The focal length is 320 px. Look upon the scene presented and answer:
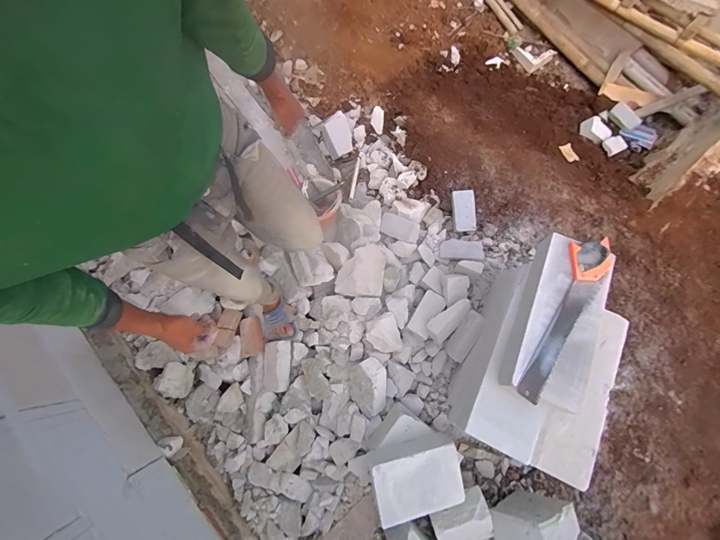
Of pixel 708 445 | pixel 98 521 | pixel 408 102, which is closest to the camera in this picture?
pixel 98 521

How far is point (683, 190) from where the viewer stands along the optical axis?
158.5 cm

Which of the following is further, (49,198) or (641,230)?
(641,230)

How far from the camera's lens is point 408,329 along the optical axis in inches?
53.53

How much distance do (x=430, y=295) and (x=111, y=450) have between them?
1209mm

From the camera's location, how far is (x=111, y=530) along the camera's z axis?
31.51 inches

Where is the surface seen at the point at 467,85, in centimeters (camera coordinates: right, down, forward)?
(68.8, -118.2, 208.7)

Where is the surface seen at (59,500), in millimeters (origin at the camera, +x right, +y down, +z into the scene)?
(-691, 530, 745)

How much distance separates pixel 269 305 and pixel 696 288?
193.7 centimetres

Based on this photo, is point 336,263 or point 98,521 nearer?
point 98,521

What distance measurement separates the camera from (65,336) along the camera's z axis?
1.17 m

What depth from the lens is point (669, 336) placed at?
1.42 meters

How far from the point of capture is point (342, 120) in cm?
202.7

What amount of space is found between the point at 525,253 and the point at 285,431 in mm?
1343

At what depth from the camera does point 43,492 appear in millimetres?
727

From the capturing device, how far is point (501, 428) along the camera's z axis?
0.95 meters

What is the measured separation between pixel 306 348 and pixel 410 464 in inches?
23.55

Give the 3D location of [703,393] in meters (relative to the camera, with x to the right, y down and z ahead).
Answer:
(1.416, 0.510, 1.340)

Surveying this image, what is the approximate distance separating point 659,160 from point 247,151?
2.40m

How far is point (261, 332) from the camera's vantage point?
1411 millimetres

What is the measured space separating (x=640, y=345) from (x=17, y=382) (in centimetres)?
219.0

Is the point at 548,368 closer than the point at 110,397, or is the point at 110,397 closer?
the point at 548,368

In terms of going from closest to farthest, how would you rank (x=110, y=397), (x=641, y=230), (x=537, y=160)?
(x=110, y=397) < (x=641, y=230) < (x=537, y=160)
